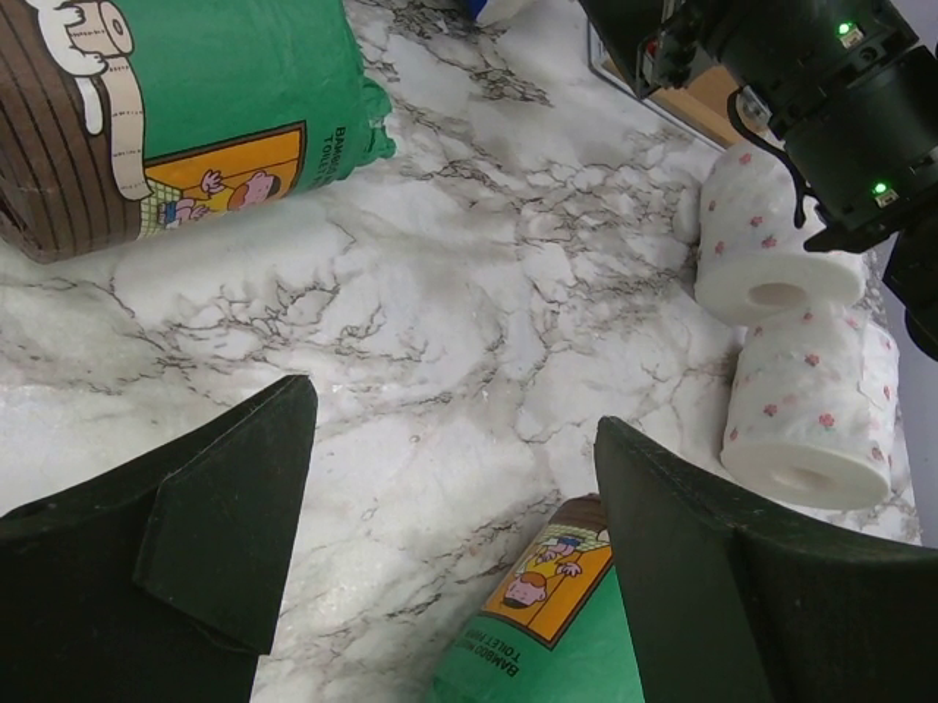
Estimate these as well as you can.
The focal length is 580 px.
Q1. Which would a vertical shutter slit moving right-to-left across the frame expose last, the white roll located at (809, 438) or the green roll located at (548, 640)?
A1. the green roll

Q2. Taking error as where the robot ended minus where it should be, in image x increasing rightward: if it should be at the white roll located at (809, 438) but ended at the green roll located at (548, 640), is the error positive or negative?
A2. negative

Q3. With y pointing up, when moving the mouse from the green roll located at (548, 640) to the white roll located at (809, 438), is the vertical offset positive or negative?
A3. positive

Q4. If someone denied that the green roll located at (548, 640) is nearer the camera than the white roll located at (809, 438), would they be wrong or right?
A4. wrong

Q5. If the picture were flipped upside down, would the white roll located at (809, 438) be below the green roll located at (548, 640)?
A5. yes

